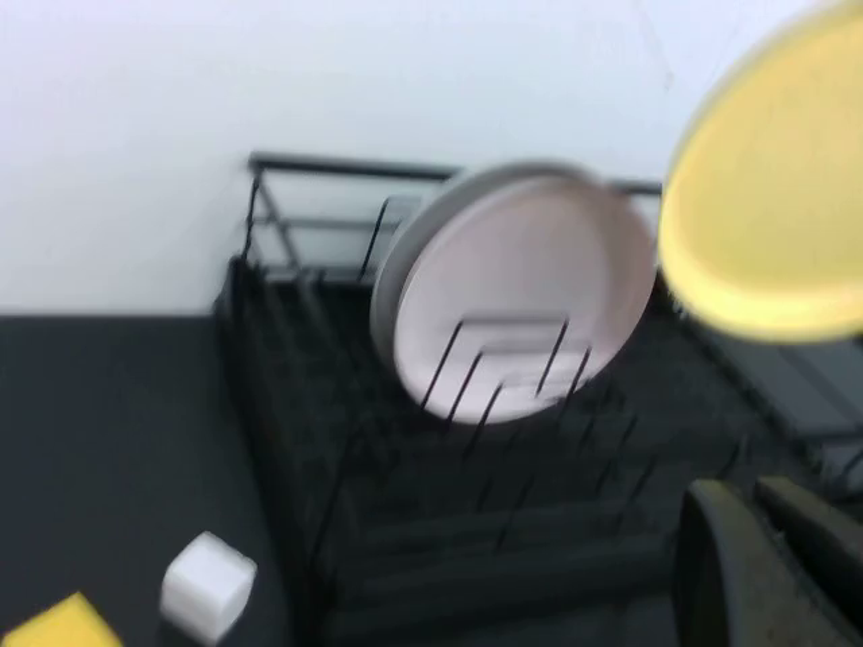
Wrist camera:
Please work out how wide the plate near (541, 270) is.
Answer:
7.2 in
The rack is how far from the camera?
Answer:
19.5 in
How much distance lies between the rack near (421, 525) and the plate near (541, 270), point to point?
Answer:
7.2 in
